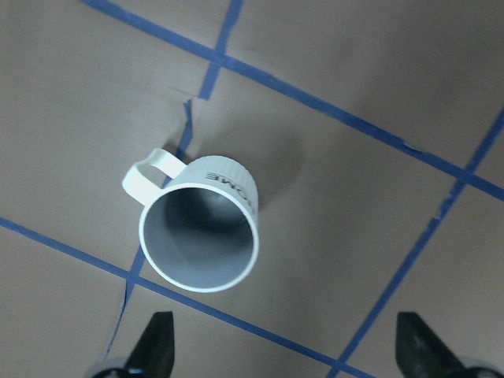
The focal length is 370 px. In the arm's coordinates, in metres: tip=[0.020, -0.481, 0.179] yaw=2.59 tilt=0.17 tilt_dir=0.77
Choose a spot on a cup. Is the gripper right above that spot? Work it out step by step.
Cup: pixel (198, 234)
Going straight down, the gripper lands at: (277, 194)
Error right in the image ≈ -0.073 m
Error up in the image ≈ -0.033 m
Image right, in the arm's axes = (cos(yaw), sin(yaw)) = (cos(2.59), sin(2.59)) = (-0.852, 0.524)
Image up, in the arm's axes = (-sin(yaw), cos(yaw)) = (-0.524, -0.852)
Move = error right · image right + error up · image up = -0.073 · (-0.852, 0.524) + (-0.033) · (-0.524, -0.852) = (0.079, -0.010) m
Target = tip + move = (0.020, -0.481) + (0.079, -0.010) = (0.099, -0.491) m
Distance to move = √(0.079² + (-0.010)²) = 0.080 m
Lined up (within 0.02 m)? 0.080 ≥ 0.02, so no
